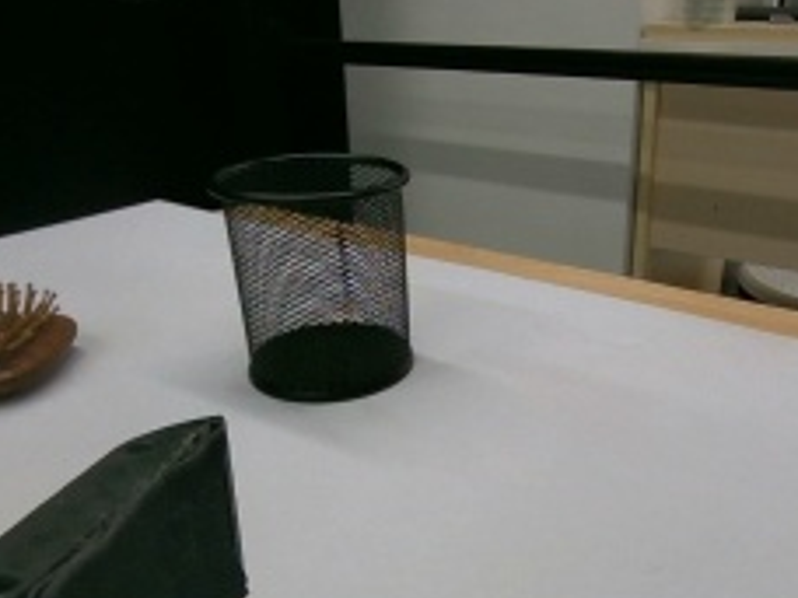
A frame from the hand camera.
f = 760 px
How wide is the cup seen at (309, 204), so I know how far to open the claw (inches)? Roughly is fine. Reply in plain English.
Just about 3 inches.
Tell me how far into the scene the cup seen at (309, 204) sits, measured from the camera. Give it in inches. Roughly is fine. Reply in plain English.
It's 12 inches away.
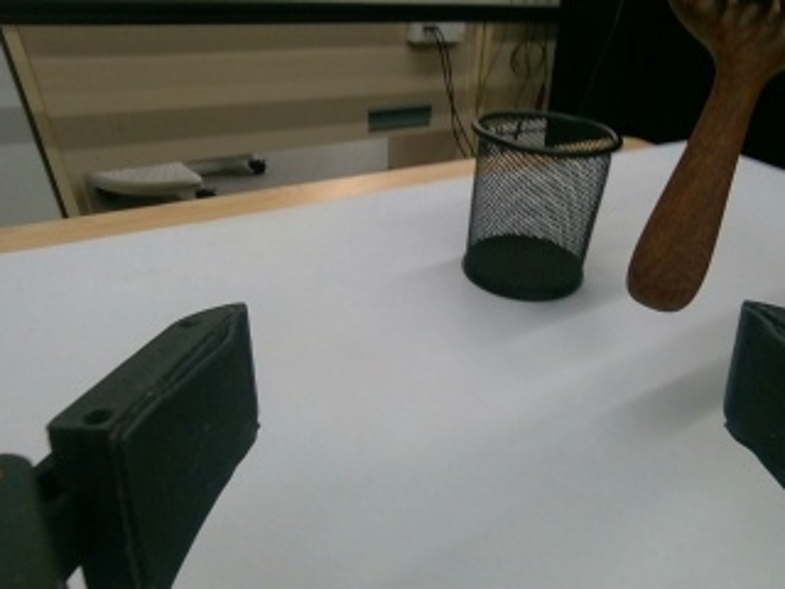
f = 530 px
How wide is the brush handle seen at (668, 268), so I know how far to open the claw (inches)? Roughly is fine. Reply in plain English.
Just about 1 inch.
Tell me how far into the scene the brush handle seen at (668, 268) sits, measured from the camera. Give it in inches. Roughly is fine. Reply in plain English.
It's 9 inches away.
